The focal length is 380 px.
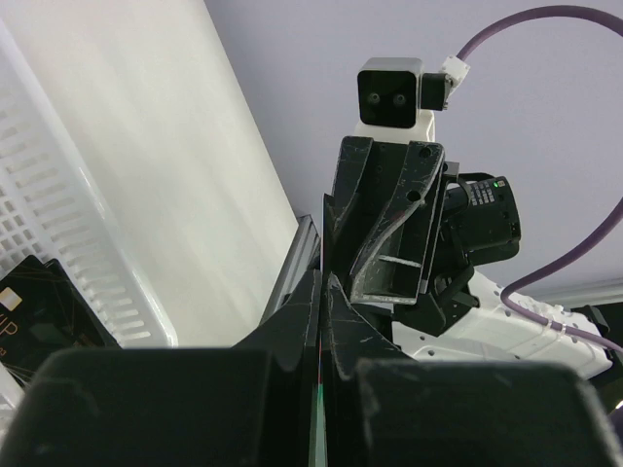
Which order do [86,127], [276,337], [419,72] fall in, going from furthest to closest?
[86,127] → [419,72] → [276,337]

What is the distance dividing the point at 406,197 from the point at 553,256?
24.40 inches

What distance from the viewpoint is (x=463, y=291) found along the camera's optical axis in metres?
0.36

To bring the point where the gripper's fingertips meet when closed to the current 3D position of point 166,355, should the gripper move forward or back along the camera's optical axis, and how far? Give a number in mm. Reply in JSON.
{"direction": "back", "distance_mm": 115}

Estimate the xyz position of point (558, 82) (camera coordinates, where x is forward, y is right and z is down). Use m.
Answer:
(0.538, 0.346, -0.218)

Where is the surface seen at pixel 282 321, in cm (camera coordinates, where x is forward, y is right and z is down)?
(9.4, -0.8, 2.2)

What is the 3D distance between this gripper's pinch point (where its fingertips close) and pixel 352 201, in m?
0.09

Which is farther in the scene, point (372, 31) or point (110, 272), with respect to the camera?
point (372, 31)

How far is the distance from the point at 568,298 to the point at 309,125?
0.58 m

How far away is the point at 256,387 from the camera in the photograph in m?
0.03

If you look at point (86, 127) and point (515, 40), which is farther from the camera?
point (515, 40)

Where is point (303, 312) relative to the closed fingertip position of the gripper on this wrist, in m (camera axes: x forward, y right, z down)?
(-0.049, -0.004, 0.002)

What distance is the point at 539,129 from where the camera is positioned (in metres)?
0.58

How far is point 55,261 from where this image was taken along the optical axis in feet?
0.77

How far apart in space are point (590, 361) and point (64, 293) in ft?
1.56

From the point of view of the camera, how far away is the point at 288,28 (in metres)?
0.56

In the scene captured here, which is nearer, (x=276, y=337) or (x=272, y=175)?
(x=276, y=337)

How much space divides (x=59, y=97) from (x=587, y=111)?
65.5 centimetres

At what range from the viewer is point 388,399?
3.1 cm

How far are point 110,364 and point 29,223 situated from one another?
0.26 m

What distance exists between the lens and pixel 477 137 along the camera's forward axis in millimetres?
597

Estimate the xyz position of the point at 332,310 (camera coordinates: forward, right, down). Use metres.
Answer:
(0.102, 0.004, 0.020)

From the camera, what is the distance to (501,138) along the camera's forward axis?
0.59 metres

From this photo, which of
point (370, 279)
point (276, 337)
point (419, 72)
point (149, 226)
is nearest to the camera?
point (276, 337)

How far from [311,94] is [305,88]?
0.01m

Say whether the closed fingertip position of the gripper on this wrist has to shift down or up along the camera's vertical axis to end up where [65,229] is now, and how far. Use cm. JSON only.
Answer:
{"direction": "up", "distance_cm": 2.2}

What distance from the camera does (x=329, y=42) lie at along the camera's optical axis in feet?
1.86
